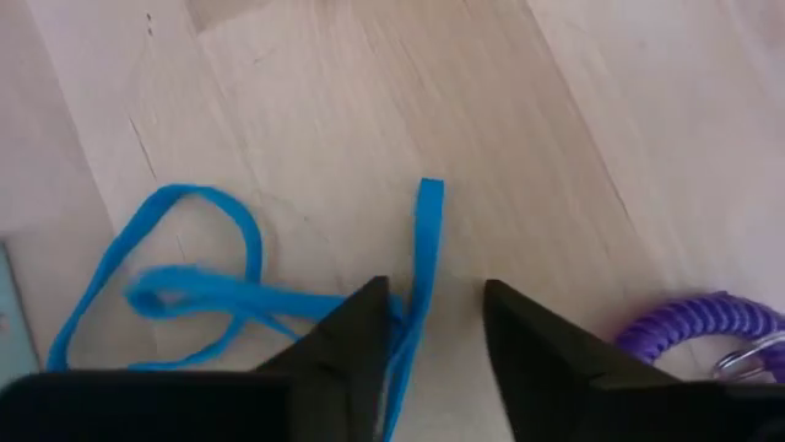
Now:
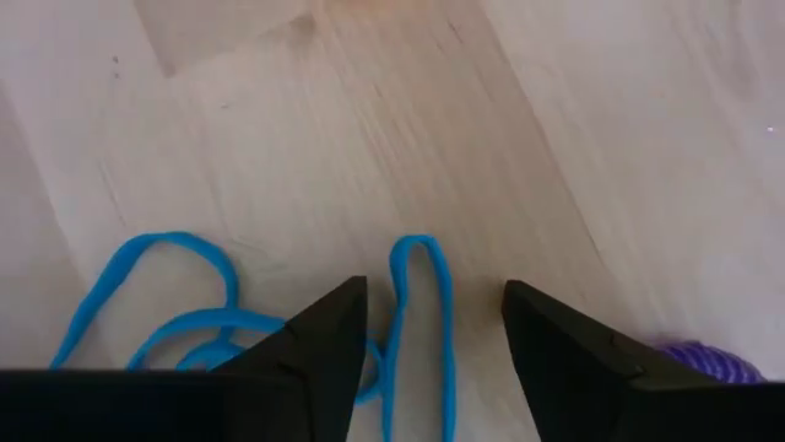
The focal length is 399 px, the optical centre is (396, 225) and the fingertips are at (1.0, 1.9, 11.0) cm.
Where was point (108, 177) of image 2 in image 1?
[139, 129]
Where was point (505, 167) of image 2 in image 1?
[529, 118]
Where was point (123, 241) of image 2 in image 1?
[152, 191]
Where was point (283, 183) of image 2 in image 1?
[309, 137]
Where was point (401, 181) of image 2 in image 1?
[425, 130]
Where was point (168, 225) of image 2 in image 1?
[197, 176]
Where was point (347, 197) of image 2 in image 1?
[372, 148]
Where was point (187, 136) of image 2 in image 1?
[215, 90]
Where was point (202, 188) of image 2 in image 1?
[230, 141]
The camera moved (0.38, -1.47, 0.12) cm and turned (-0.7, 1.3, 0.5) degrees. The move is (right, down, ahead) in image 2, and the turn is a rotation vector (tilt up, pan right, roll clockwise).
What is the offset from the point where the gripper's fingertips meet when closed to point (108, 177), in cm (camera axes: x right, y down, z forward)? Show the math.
Match in image 1: (139, 129)
Lens distortion: small
With the camera's turn undone = (139, 129) rotated by (0.7, -1.3, -0.5) degrees = (124, 125)
Parallax in y = 125 - 177 = -52 px
Pixels from centre = 125 - 225 = -100 px
Depth = (focal length * move down - pixels from centre * move ahead) / parallax = (399 * (-1.47) - (-100) * 0.12) / (-52) = (-586.53 - (-12)) / (-52) = -574.53 / (-52) = 11.0 cm
Right of the camera = (x - centre x) * depth / focal length = (108 - 396) * 11.0 / 399 = -7.9 cm
Down from the camera = (y - centre y) * depth / focal length = (177 - 225) * 11.0 / 399 = -1.3 cm
Offset = (right, down, depth) - fingertips = (-7.9, -1.3, 11.0) - (1.0, 1.9, 11.0) = (-8.9, -3.2, 0.0) cm
Between the fingers? no
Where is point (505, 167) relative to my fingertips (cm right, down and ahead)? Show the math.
Match in image 1: (529, 118)
Lens distortion: small
With the camera's turn undone = (529, 118) rotated by (0.7, -1.3, -0.5) degrees = (518, 112)
Parallax in y = 112 - 167 = -55 px
Pixels from centre = 112 - 225 = -113 px
Depth = (focal length * move down - pixels from centre * move ahead) / parallax = (399 * (-1.47) - (-113) * 0.12) / (-55) = (-586.53 - (-13.56)) / (-55) = -572.97 / (-55) = 10.4 cm
Right of the camera = (x - centre x) * depth / focal length = (505 - 396) * 10.4 / 399 = 2.8 cm
Down from the camera = (y - centre y) * depth / focal length = (167 - 225) * 10.4 / 399 = -1.5 cm
Offset = (right, down, depth) - fingertips = (2.8, -1.5, 10.4) - (1.0, 1.9, 11.0) = (1.8, -3.4, -0.6) cm
Between the fingers? no
